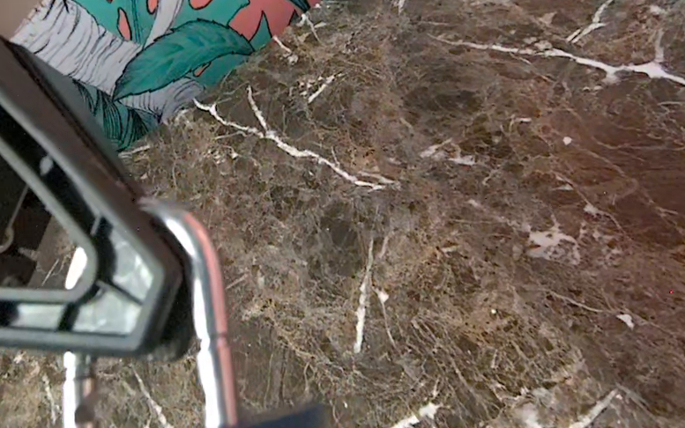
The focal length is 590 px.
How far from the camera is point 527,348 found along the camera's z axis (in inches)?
15.10

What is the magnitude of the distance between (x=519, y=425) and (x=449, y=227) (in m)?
0.134

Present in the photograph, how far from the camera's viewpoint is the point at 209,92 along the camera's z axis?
0.652 m

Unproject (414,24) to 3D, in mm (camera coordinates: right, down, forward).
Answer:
(71, -183, 607)

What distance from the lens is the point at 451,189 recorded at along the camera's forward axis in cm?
46.8

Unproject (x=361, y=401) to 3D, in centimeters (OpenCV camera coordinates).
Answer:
(0.8, 10.6, 39.3)

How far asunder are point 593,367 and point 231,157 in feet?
1.132

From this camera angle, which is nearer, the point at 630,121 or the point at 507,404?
the point at 507,404

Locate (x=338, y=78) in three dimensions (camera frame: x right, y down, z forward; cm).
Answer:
(-0.7, -12.8, 59.3)

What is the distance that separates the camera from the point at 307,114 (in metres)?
0.577

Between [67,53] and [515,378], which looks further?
[67,53]

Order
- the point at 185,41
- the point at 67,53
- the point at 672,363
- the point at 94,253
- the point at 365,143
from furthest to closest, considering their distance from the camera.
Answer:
1. the point at 185,41
2. the point at 67,53
3. the point at 365,143
4. the point at 672,363
5. the point at 94,253

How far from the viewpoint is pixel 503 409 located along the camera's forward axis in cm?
36.8

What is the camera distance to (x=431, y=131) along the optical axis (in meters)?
0.510

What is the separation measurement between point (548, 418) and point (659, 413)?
52 mm

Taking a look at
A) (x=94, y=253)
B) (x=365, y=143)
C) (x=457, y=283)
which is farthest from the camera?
(x=365, y=143)

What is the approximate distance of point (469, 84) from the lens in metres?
0.530

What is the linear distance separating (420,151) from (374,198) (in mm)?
55

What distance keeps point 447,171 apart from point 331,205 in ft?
0.311

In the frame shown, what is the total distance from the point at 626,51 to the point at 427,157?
0.563 ft

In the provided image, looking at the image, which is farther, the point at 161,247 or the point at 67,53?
the point at 67,53

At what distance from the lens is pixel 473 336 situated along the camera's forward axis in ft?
1.302

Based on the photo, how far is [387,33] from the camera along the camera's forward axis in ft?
2.014
